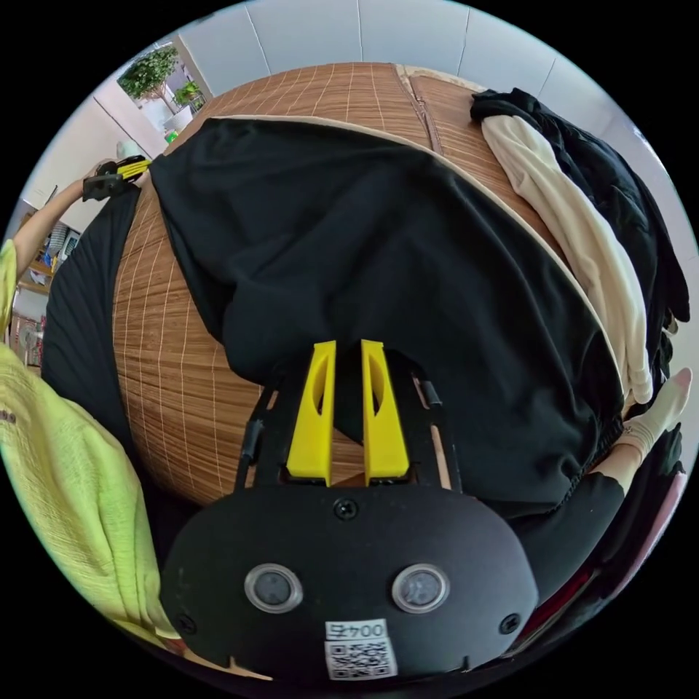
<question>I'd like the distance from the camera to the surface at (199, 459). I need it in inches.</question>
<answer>around 8.1 inches</answer>
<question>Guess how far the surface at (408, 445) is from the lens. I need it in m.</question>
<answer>around 0.067 meters</answer>
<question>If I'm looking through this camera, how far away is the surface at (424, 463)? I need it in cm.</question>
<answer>around 6.1 centimeters</answer>
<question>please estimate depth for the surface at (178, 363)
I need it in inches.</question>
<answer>around 8.3 inches</answer>
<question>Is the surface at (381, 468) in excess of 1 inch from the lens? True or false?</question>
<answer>true</answer>
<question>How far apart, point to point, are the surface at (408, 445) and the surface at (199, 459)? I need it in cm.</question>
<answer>around 28.3 centimeters</answer>
